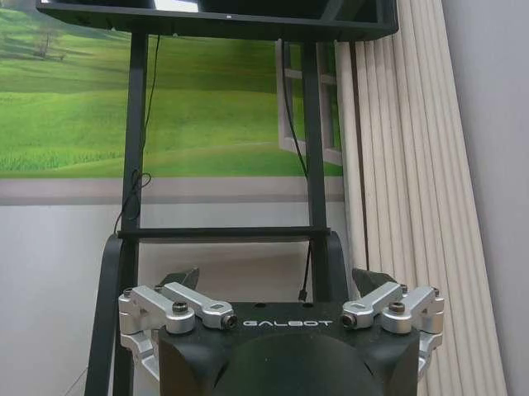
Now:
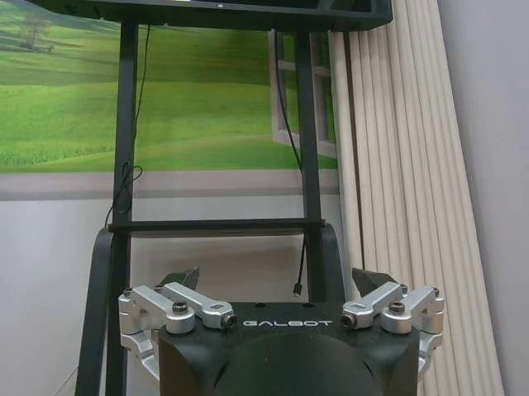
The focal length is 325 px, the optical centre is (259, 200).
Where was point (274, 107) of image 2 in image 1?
[280, 115]
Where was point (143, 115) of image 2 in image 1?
[152, 123]
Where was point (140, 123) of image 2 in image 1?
[148, 130]
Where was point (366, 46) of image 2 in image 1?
[372, 55]
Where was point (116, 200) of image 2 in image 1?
[125, 207]
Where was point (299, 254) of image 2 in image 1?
[304, 261]
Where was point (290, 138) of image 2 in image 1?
[296, 145]
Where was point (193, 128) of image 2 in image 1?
[200, 135]
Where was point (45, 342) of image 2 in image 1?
[54, 345]
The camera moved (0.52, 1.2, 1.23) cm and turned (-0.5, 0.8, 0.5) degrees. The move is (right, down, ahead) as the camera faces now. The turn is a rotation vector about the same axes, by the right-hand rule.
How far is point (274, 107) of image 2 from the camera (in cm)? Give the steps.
In image 1: (280, 115)
Lens distortion: small
Corrected for the turn = (280, 115) rotated by (0.5, -0.8, -0.5) degrees = (275, 112)
Disparity in y = 112 - 107 = 5 px, too small to triangulate
Depth ~ 107.7 cm
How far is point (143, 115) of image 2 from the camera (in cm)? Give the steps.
In image 1: (152, 123)
Lens distortion: small
Corrected for the turn = (152, 123) rotated by (0.5, -0.8, -0.5) degrees = (146, 121)
Disparity in y = 121 - 115 = 6 px, too small to triangulate
Depth ~ 103.6 cm
